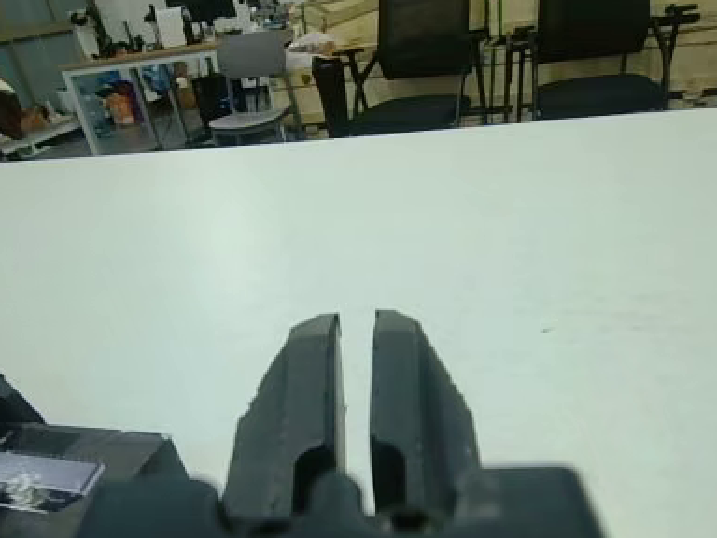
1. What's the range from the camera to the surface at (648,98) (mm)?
2044 mm
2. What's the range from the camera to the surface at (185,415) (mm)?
231 mm
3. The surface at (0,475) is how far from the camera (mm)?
172 mm
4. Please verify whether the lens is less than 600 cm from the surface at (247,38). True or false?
true
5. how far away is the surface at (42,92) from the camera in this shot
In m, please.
4.73 m
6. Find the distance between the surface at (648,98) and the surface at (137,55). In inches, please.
107 in
